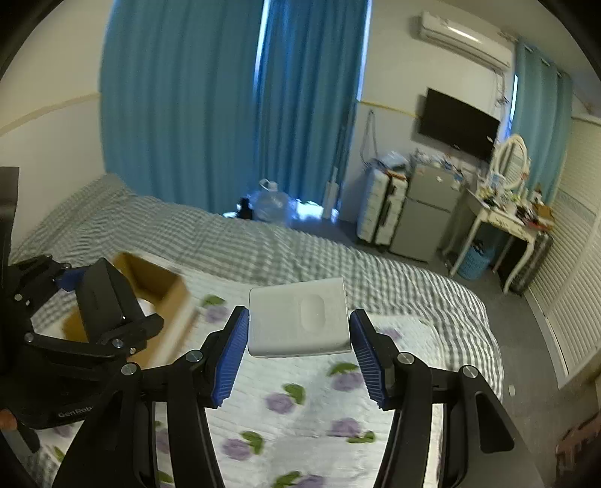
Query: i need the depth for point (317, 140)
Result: approx. 2.00 meters
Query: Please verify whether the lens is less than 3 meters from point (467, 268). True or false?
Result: true
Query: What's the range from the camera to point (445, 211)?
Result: approx. 1.55 meters
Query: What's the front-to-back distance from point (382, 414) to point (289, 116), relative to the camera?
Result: approx. 1.68 meters
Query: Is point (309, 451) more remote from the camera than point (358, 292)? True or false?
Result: false
